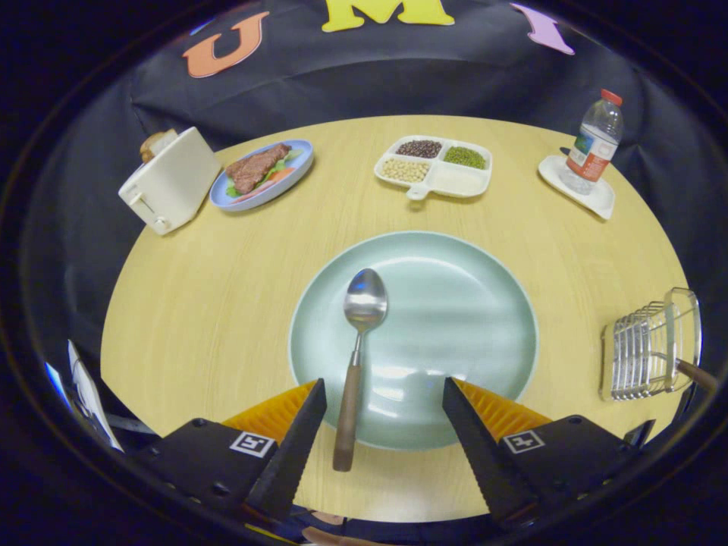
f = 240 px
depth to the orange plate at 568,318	not in this picture
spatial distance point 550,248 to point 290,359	29.6 centimeters
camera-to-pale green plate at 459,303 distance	20.3 centimeters
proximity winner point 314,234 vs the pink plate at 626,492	no pink plate in view
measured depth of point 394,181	30.2 centimeters
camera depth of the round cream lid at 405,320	can't see any round cream lid
